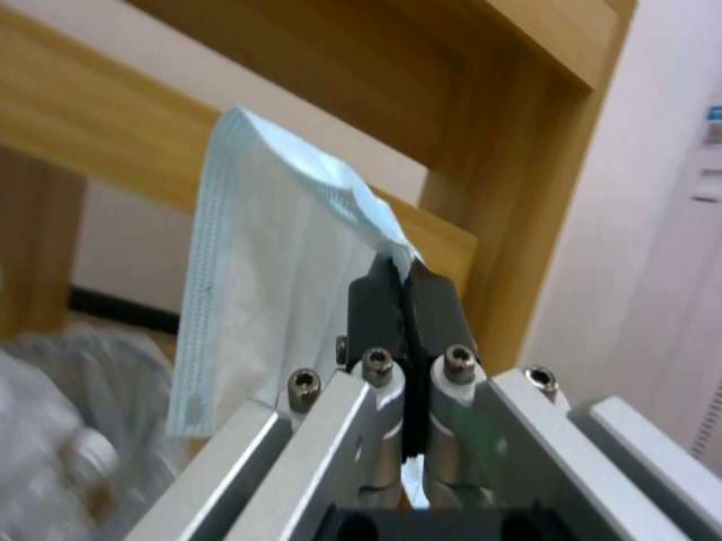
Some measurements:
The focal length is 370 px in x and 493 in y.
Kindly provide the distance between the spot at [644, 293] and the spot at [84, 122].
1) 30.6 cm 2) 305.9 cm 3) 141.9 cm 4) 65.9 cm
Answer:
3
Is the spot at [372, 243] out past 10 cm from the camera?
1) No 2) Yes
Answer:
2
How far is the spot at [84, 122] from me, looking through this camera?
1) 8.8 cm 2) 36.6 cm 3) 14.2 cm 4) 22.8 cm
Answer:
2
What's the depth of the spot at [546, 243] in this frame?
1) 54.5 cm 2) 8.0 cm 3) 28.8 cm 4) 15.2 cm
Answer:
1
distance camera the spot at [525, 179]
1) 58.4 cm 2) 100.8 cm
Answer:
1
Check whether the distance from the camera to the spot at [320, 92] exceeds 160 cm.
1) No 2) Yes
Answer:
1
